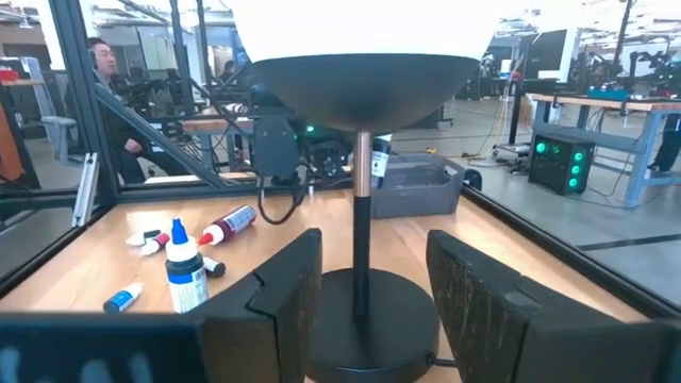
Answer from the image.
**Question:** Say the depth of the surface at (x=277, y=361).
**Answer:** I'd say 64 mm.

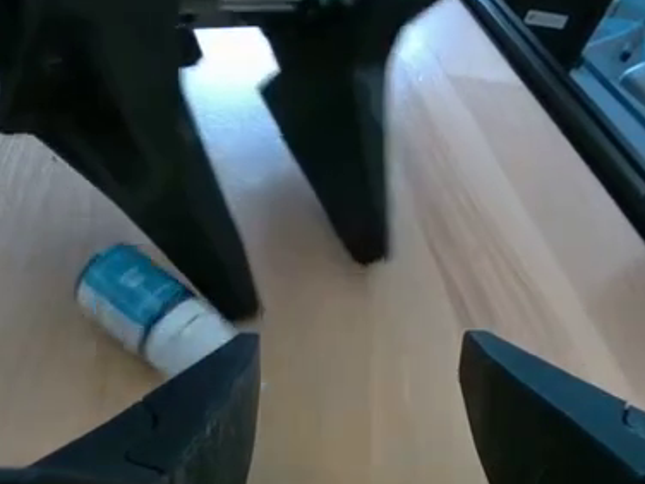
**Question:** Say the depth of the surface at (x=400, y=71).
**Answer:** I'd say 275 mm.

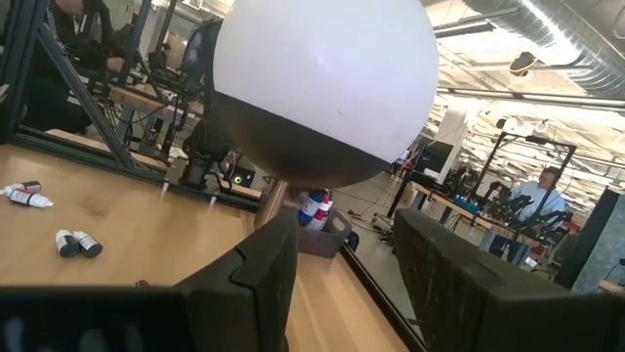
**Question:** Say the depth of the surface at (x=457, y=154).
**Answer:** I'd say 3993 mm.

